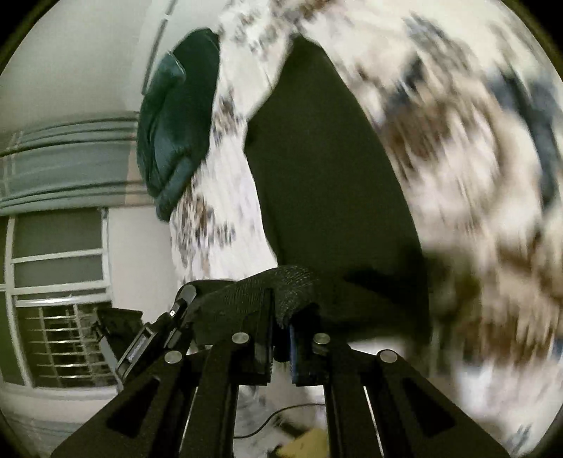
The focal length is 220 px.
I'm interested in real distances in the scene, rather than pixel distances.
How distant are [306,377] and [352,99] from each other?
12.06 inches

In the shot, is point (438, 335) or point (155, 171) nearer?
point (438, 335)

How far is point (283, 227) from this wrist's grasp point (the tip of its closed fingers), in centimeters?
24.7

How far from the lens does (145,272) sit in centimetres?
128.1

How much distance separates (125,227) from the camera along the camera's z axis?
1.271 m

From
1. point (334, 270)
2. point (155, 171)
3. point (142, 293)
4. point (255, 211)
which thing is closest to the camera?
point (334, 270)

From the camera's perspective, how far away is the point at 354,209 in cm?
26.8

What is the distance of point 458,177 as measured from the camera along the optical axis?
160 millimetres

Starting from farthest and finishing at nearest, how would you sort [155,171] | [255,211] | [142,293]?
[142,293], [155,171], [255,211]

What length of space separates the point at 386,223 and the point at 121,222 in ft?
5.411

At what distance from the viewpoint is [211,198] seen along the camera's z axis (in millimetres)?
634

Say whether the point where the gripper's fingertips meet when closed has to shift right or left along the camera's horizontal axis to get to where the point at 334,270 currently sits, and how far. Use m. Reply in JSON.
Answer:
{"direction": "right", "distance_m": 0.073}

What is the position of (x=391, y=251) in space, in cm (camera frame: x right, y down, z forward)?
(13.2, 1.7, 23.6)

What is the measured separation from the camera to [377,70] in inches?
7.81

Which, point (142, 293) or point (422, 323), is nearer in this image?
point (422, 323)

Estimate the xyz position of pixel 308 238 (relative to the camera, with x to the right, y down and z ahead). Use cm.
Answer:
(4.0, 0.2, 33.1)

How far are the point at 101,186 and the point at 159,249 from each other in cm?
65.2

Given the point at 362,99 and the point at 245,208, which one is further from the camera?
the point at 245,208

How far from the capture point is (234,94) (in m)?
0.476

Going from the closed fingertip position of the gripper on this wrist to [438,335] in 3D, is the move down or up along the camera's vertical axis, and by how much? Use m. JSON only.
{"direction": "down", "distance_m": 0.083}

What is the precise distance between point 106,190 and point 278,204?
57.83 inches

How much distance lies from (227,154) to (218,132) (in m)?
0.101

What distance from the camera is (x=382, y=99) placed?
20.6 cm

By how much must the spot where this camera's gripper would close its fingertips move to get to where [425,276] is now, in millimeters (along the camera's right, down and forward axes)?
(163, 9, 76)

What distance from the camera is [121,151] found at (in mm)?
1194

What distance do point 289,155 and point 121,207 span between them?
1514 millimetres

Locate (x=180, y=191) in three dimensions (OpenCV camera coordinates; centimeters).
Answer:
(-44.9, -20.2, 86.9)
